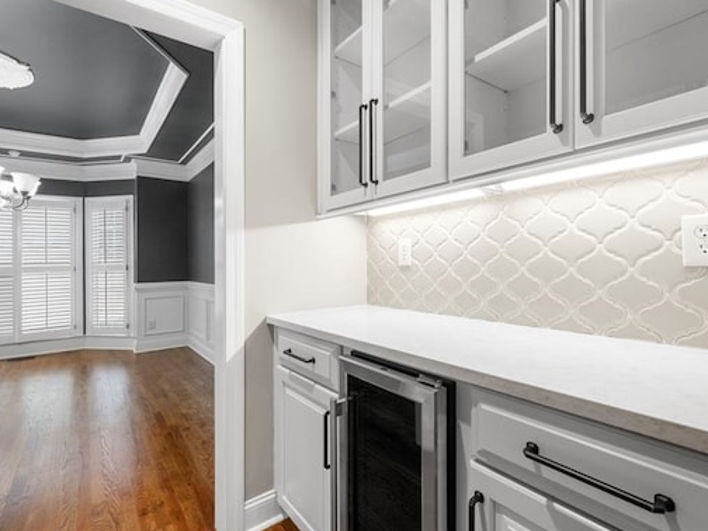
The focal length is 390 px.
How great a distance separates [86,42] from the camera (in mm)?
2692

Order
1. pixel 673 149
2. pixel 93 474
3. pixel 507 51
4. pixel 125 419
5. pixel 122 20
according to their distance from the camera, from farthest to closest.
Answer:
pixel 125 419, pixel 93 474, pixel 122 20, pixel 507 51, pixel 673 149

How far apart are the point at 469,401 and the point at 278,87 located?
5.04ft

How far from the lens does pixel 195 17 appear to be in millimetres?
1536

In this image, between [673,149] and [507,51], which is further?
[507,51]

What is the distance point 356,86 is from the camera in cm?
168

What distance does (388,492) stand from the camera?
3.76 feet

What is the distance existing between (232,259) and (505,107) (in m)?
1.14

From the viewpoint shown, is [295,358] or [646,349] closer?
[646,349]

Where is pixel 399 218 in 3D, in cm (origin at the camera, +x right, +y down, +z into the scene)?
(21, -23, 191)

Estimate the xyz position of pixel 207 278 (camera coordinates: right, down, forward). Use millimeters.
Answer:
(-1877, 169, 4914)

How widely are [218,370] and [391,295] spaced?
88 centimetres

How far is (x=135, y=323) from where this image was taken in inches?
204

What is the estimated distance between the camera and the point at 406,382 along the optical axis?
1043 millimetres

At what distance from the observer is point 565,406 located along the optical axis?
73 cm

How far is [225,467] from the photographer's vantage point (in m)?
1.64

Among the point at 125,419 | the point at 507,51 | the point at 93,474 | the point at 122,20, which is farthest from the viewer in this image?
the point at 125,419

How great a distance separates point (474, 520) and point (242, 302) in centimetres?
115

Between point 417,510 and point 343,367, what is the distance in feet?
1.48

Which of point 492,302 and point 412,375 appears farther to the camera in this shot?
point 492,302

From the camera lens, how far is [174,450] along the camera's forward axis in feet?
7.93

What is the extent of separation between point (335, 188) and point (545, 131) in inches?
37.3

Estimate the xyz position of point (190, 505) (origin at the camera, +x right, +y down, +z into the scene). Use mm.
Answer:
(-796, 1159, 1867)
